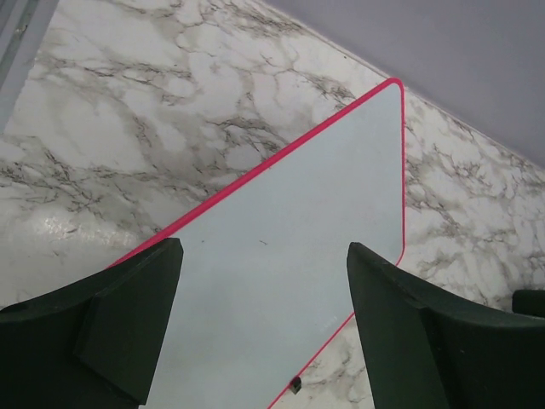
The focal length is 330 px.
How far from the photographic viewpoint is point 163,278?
0.414ft

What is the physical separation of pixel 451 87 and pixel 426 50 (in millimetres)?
117

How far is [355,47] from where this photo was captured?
1.912 feet

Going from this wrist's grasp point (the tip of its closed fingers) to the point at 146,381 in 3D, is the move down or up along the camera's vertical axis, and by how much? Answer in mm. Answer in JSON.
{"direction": "down", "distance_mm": 40}

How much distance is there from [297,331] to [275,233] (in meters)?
0.151

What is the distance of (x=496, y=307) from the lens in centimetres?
68.4

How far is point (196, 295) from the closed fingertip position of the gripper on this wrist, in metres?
0.142

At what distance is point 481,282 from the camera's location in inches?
26.49

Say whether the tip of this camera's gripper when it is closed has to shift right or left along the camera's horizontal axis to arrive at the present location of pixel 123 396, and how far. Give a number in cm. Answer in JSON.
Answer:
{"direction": "left", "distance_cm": 3.8}

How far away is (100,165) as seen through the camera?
382 millimetres

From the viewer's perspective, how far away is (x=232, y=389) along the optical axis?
345mm

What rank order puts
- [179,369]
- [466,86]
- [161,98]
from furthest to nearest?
[466,86] → [161,98] → [179,369]

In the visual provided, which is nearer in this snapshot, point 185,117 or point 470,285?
point 185,117

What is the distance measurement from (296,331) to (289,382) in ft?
0.268

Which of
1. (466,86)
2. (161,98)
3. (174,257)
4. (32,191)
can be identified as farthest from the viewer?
(466,86)

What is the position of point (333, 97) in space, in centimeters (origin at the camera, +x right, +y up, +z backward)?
(9.8, 18.5, -55.7)

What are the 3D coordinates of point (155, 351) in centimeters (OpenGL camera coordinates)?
(-4.3, -5.2, -12.0)

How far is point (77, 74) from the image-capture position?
0.383 metres

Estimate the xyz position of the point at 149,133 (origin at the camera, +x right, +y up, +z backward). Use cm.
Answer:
(-15.6, 9.3, -41.2)

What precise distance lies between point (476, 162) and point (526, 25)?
303 millimetres

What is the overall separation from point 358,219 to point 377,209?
1.67 inches

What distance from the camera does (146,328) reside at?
0.111 metres

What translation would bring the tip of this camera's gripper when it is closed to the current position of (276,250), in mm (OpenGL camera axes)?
(8, -21, -168)

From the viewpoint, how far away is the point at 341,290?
17.00 inches

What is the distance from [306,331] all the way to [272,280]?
0.116 metres

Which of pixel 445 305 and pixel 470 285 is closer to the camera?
pixel 445 305

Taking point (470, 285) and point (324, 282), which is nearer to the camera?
point (324, 282)
